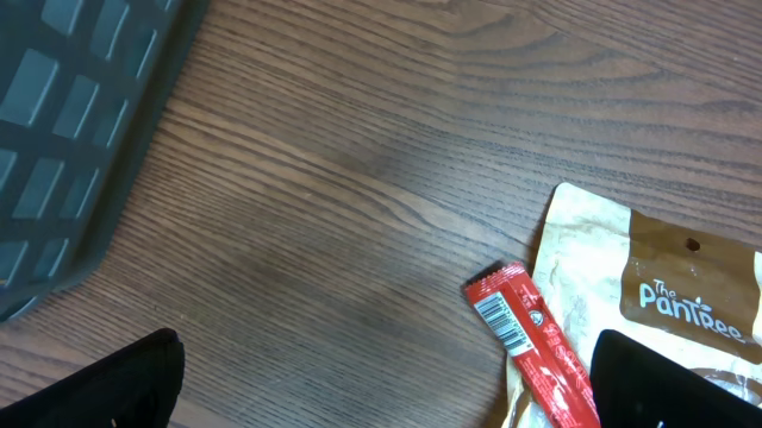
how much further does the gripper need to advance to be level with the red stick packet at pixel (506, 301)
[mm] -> 94 millimeters
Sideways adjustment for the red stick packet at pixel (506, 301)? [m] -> right by 0.067 meters
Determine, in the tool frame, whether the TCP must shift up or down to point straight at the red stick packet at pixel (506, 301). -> down
